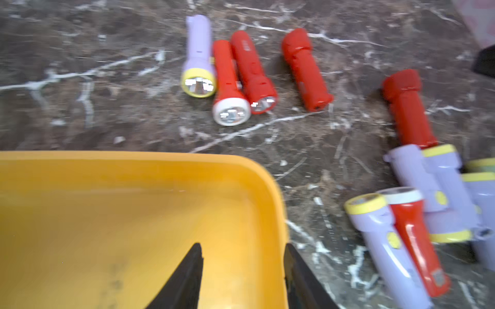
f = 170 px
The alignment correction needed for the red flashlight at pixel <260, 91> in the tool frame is 2 cm to the right and 5 cm up.
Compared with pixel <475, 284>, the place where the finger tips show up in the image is higher.
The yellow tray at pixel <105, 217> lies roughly 19 cm from the fingertips.
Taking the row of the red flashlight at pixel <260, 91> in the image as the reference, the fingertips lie below it.
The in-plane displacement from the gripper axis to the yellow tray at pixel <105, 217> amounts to 16 cm to the left and 6 cm down.
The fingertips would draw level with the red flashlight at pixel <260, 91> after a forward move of 18 cm.
